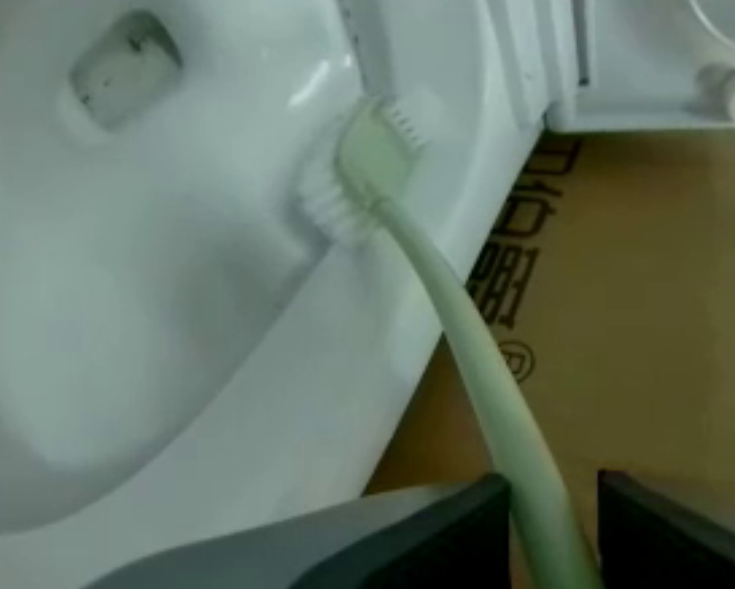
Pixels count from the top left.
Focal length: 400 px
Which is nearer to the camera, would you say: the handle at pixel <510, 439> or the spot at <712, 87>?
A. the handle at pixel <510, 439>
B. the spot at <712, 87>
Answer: A.
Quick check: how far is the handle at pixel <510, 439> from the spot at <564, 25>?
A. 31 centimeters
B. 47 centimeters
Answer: A.
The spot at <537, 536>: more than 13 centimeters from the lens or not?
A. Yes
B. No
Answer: B.
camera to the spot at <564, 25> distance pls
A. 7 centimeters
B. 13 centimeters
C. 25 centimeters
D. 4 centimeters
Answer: C.
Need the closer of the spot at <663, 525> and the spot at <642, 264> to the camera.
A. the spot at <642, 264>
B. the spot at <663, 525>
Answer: B.
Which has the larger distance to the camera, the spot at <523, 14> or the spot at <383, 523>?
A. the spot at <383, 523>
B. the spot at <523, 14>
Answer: B.
